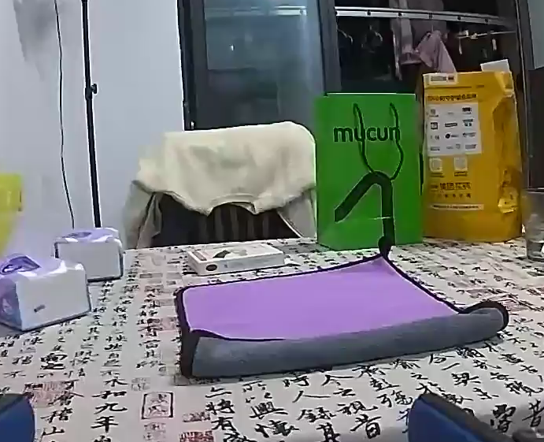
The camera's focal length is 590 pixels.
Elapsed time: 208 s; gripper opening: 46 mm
[request] Give me the depth of the green bag at [368, 171]. Measure in cm. Roughly is fine. Leave out the unit.
[reply] 100
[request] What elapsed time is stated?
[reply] 208 s
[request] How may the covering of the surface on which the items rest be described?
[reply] A pale tablecloth printed with East Asian calligraphy
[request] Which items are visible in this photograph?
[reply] The photograph shows a partly folded two-sided cloth, a green bag, a yellow package, two tissue packs, a flat white box, a glass, and a chair with a garment draped over it.
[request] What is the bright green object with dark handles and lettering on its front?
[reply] It is an upright green carrier bag.
